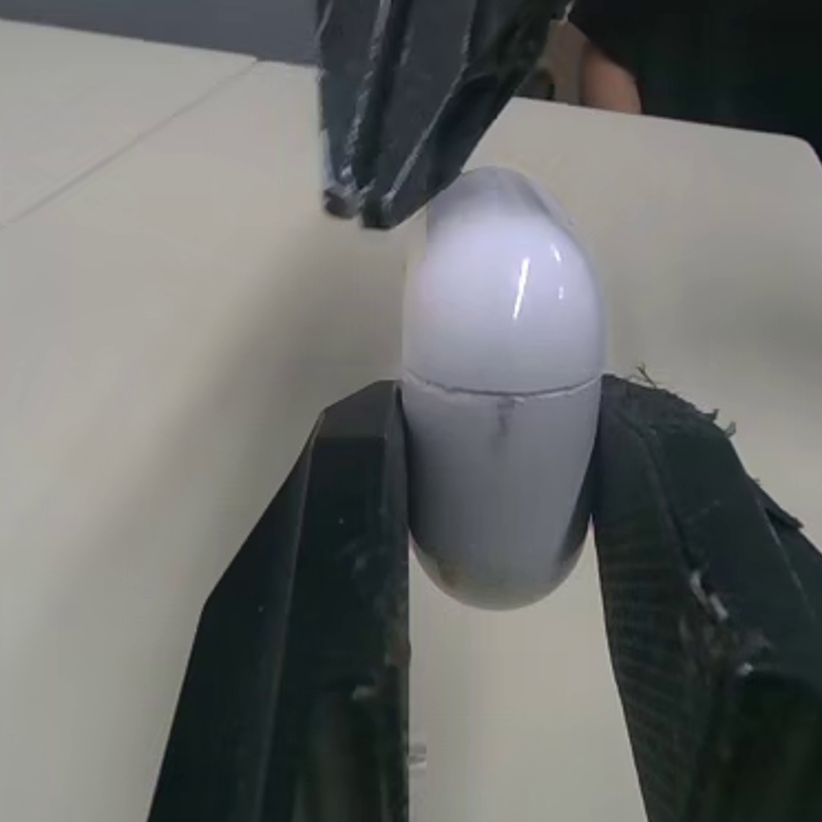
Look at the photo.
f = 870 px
Can you estimate how wide the rounded white earbud case actually is, in cm? Format: JSON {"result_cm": 1.8}
Actual length of the rounded white earbud case, please. (in cm) Format: JSON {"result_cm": 4.4}
